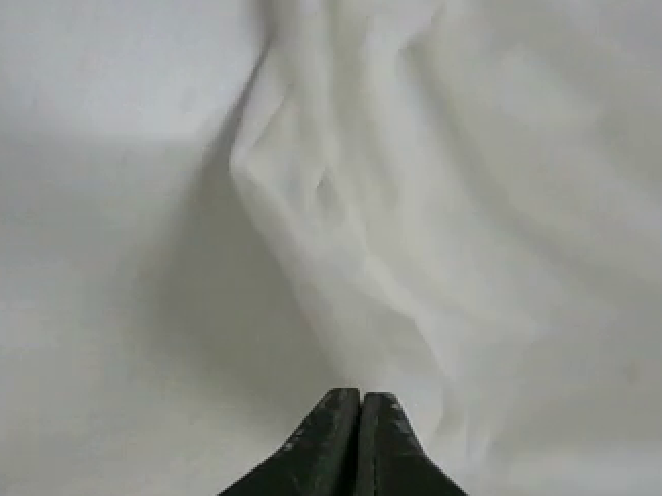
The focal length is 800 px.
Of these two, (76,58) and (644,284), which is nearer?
(76,58)

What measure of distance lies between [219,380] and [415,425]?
8.3cm

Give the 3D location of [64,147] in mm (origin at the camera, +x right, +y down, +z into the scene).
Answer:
(-79, -29, 246)

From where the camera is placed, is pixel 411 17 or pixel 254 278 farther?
pixel 411 17

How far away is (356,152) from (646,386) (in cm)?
19.0

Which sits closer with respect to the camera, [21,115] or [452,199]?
[21,115]

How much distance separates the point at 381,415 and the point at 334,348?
0.164m

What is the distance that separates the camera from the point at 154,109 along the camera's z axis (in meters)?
0.259

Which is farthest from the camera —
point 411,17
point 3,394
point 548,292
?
point 548,292

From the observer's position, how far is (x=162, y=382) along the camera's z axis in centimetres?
25.9

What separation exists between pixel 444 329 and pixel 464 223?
0.141ft

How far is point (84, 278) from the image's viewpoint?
0.814 feet

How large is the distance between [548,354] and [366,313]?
0.311 feet

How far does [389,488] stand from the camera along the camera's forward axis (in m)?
0.093

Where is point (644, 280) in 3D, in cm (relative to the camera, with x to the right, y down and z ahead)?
(14.9, 1.5, 36.8)

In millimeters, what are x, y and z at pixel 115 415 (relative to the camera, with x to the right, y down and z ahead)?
(-68, 53, 252)

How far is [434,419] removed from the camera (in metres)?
0.308

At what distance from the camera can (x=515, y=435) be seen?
0.330 meters

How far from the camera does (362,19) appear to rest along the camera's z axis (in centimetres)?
29.4

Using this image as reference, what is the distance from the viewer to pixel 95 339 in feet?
0.819

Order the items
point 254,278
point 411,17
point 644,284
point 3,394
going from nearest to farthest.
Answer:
1. point 3,394
2. point 254,278
3. point 411,17
4. point 644,284

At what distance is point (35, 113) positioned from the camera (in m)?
0.242

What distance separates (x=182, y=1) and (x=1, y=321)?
114mm
